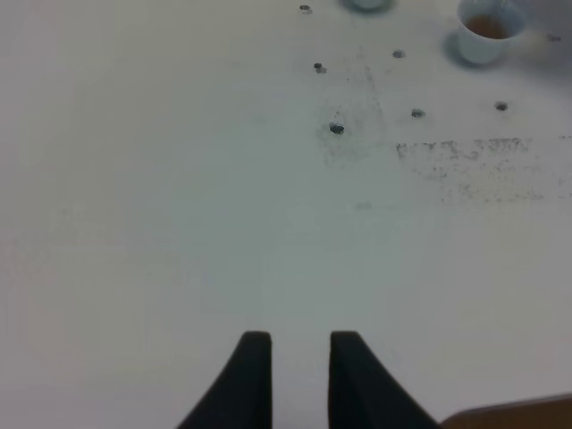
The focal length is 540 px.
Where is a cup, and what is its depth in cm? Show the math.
Position in the image: (479, 49)
Opposite edges: (458, 32), (519, 32)
Size in the image = 519 - 458 = 61 px
Real size ≈ 4.8 cm
Distance = focal length × real size / size in the image = 540 × 4.8 / 61 = 42.5 cm
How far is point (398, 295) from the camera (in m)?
0.356
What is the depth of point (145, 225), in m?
0.371
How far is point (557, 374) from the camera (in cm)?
33.6
